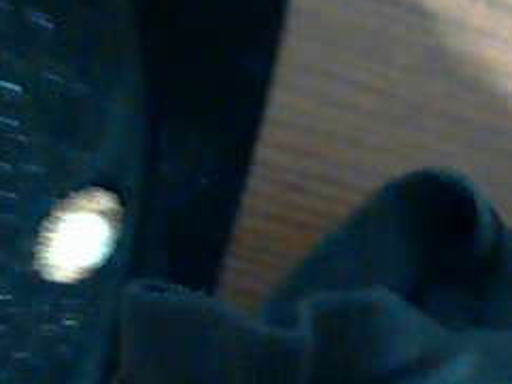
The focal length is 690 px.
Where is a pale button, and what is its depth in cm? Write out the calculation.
Pixel: (81, 228)
Endpoints: (50, 279), (107, 194)
Apparent span = sqrt((107 - 50)**2 + (279 - 194)**2) = 102 px
Real span ~ 2.3 cm
Depth = focal length * real span / apparent span = 690 * 2.3 / 102 = 15.6 cm
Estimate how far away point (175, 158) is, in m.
0.21
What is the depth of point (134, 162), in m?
0.17
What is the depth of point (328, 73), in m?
0.23
